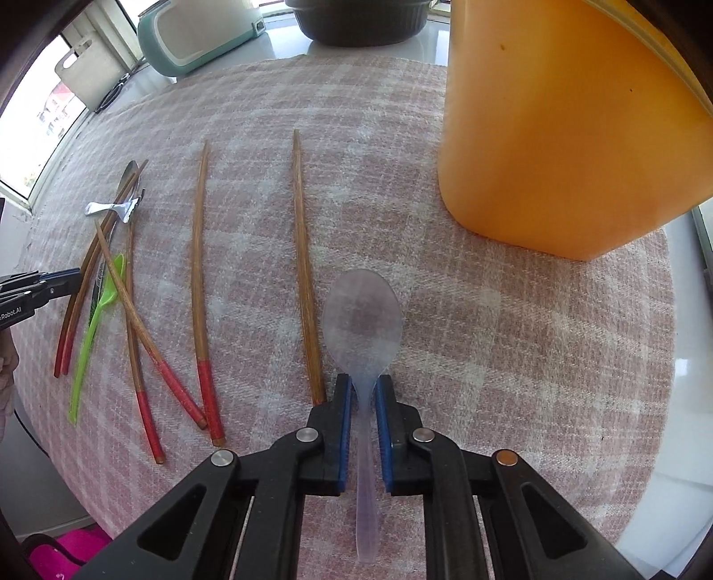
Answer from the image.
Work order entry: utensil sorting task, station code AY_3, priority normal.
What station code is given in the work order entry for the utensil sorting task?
The station code is AY_3.
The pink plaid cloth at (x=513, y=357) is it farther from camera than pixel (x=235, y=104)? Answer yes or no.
no
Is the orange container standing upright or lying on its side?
Standing upright
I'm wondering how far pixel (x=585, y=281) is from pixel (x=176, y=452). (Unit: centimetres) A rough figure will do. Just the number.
28
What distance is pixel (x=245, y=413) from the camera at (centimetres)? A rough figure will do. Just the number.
13
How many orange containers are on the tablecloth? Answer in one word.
One
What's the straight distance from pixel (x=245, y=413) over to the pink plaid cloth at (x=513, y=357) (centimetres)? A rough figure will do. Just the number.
14
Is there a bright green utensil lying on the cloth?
Yes, a bright green utensil is lying on the cloth.
